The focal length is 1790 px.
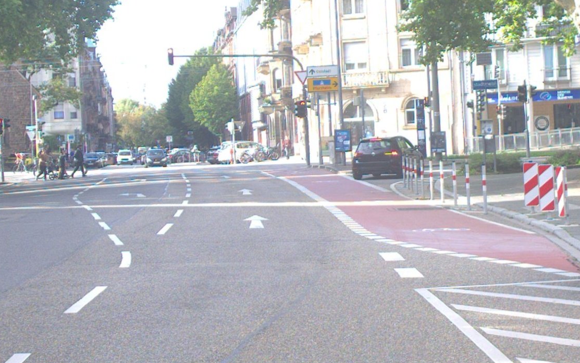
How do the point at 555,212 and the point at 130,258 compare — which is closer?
the point at 130,258

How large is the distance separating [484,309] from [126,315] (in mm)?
3102

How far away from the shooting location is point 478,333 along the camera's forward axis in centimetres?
1370

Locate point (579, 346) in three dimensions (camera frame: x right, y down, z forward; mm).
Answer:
(2082, 1178, 12849)

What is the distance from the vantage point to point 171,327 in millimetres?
14383

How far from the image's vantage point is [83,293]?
58.9 ft

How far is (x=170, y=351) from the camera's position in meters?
12.7

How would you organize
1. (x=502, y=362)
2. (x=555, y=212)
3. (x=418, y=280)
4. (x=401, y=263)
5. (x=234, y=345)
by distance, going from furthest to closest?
(x=555, y=212)
(x=401, y=263)
(x=418, y=280)
(x=234, y=345)
(x=502, y=362)

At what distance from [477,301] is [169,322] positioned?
303cm

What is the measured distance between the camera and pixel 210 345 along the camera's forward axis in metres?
13.0

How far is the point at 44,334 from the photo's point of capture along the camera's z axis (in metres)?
14.0

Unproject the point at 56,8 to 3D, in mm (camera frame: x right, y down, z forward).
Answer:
(-10005, -7344, 76224)

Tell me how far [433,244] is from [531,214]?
734 centimetres

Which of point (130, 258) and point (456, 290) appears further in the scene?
point (130, 258)

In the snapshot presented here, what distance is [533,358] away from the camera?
12180mm

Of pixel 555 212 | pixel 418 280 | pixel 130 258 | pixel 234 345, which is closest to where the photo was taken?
pixel 234 345

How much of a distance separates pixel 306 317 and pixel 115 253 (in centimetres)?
944

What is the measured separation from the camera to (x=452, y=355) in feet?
40.4

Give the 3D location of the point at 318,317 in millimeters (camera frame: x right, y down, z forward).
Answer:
(237, 1127, 14956)

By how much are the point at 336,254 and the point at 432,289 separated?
19.4 ft

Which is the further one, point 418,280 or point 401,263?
point 401,263

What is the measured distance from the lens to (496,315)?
49.4ft

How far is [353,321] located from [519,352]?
2.48 m
